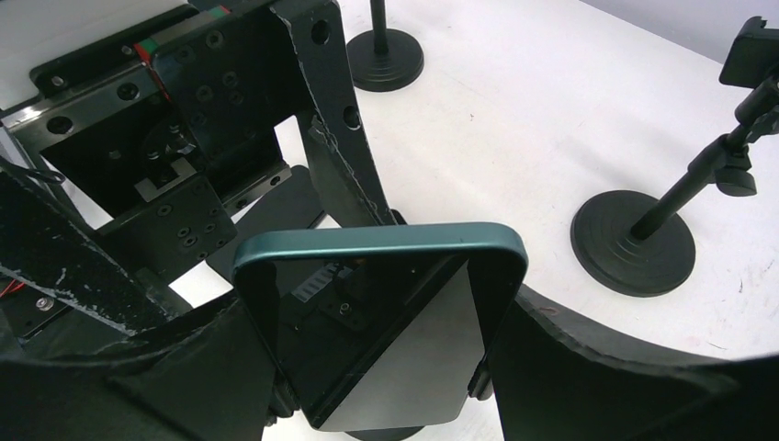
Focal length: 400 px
**Question:** Quick one: lateral offset from the jaws to the phone at [377, 302]? Reply in plain English.
**Answer:** In the left-right direction, the phone at [377, 302] is displaced from the claw by 2 millimeters left.

